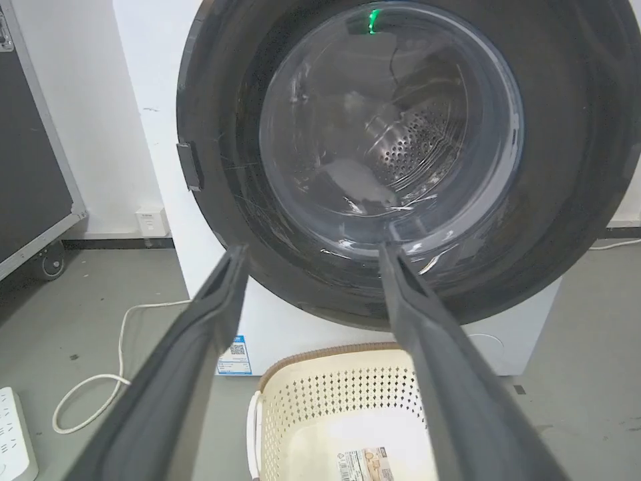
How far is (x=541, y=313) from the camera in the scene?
54.5cm

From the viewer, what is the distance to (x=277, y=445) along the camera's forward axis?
0.531 m

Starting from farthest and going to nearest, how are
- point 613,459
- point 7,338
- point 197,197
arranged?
point 7,338 > point 613,459 > point 197,197

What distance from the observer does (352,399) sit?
59.3 centimetres

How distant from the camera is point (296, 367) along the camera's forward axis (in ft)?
1.779

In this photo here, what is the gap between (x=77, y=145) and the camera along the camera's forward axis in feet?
3.320

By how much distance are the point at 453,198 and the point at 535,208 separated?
10.4cm

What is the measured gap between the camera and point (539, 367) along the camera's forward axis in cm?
67.4

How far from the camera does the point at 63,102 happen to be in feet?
3.094

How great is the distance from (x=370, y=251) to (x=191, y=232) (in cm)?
27.2

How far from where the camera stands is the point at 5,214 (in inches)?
33.08

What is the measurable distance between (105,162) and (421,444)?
3.811 ft

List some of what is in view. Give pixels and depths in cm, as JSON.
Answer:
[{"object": "holed steel drum", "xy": [414, 141], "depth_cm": 45.4}]

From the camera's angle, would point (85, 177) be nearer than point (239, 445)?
No

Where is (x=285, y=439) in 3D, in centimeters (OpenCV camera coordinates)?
(-5.9, 33.9, 55.7)

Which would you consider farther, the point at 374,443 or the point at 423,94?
the point at 374,443

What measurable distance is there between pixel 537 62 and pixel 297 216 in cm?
34.2

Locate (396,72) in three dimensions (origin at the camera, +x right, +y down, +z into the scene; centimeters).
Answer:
(9.7, -21.2, 40.3)
